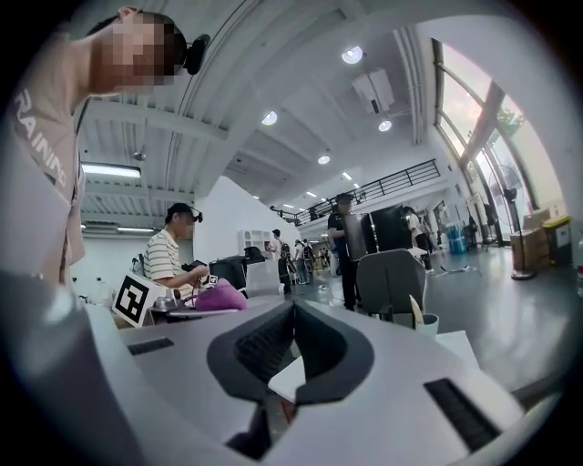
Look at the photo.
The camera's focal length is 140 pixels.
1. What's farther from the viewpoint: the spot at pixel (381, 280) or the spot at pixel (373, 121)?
spot at pixel (373, 121)
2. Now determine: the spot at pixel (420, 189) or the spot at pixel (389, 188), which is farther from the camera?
spot at pixel (389, 188)
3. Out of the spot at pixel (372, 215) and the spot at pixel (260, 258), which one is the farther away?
spot at pixel (260, 258)
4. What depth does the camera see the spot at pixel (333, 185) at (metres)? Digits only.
6.88
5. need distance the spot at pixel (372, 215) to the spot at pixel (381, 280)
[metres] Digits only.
0.85
